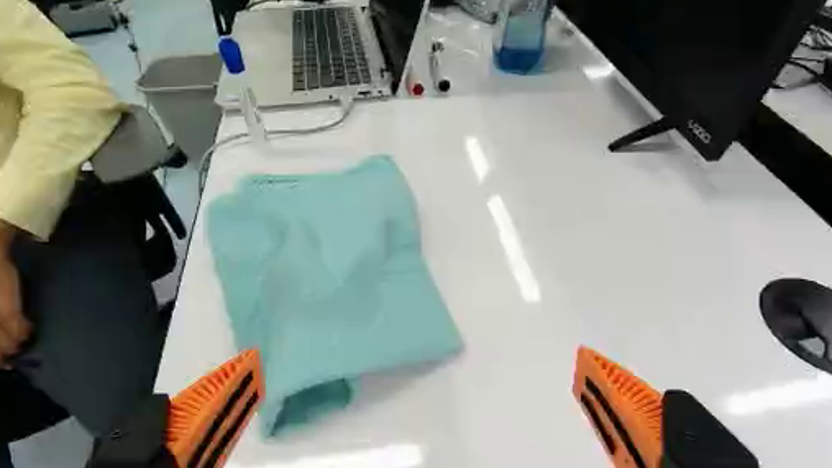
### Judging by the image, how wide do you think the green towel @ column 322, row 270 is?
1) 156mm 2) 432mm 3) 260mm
1) 156mm

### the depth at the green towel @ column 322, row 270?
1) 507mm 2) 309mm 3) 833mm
2) 309mm

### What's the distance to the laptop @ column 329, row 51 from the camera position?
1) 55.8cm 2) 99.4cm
1) 55.8cm

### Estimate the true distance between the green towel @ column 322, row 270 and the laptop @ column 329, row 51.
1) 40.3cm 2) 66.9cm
1) 40.3cm

